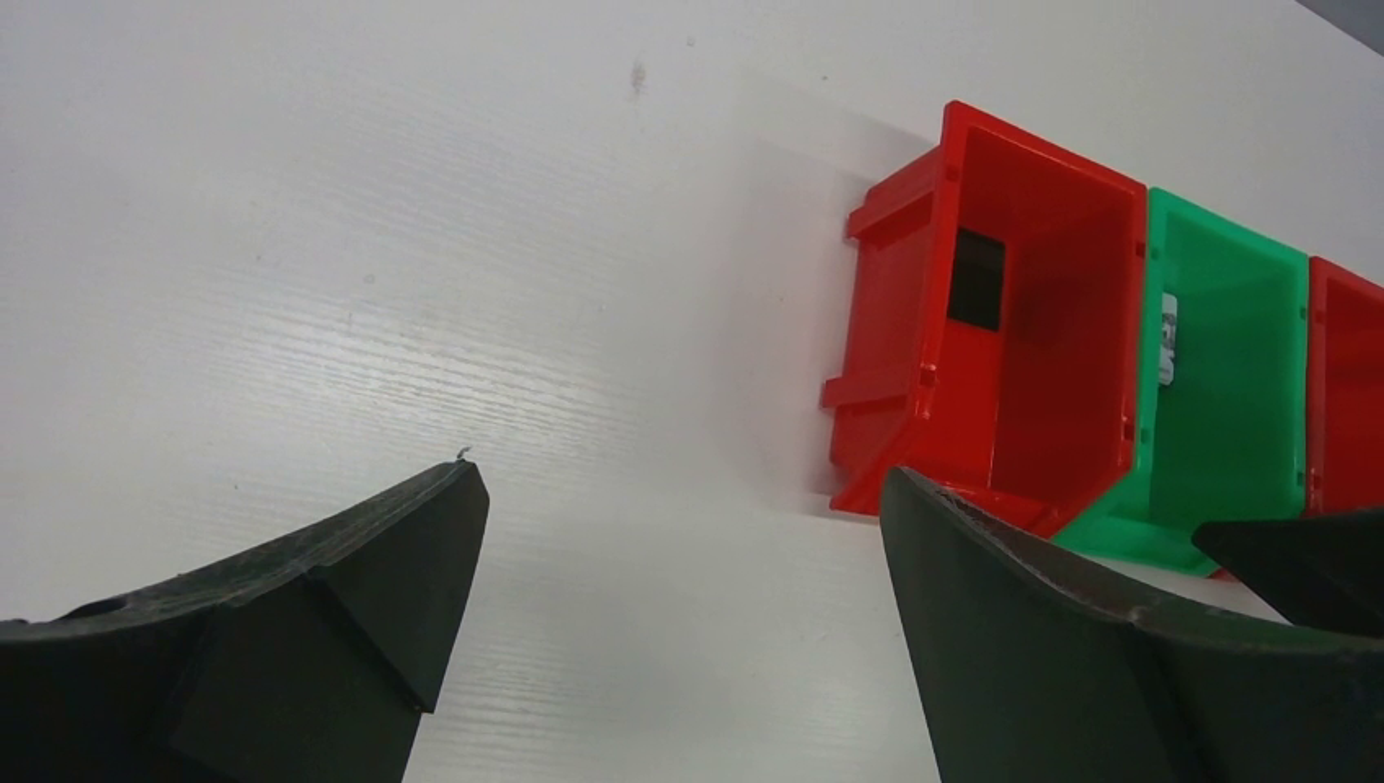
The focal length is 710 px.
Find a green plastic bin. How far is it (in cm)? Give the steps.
Pixel: (1218, 468)
Opposite edges: (1166, 567), (1258, 235)
Span in pixels = √((1258 - 1166)² + (567 - 235)²) = 345 px
True span ≈ 18.2 cm
Depth = focal length × true span / span in pixels = 710 × 18.2 / 345 = 37.5 cm
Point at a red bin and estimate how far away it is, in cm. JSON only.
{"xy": [983, 392], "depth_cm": 38.8}
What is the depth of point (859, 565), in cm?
35.0
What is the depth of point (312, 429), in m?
0.271
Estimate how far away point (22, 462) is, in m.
0.238
